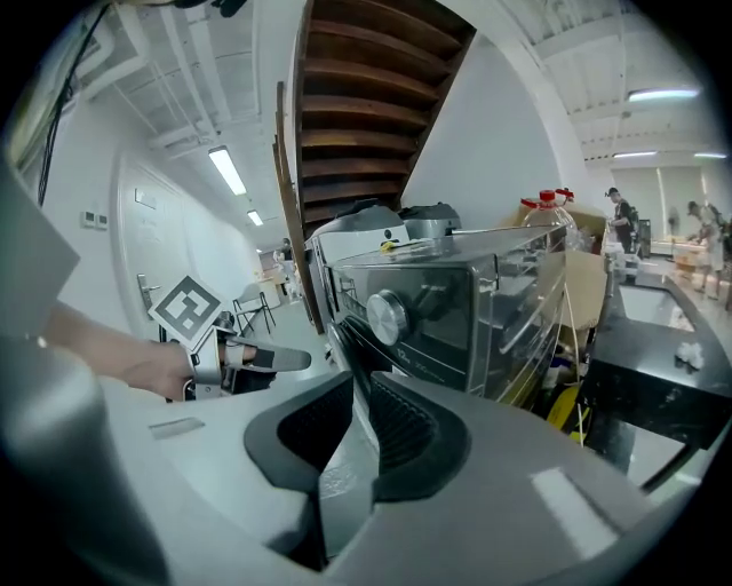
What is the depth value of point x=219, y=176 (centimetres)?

181.4 centimetres.

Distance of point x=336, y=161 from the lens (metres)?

1.301 metres.

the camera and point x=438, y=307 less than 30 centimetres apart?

Yes.

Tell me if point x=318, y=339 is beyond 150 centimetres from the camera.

Yes.

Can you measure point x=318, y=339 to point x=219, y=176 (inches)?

108.0 inches.

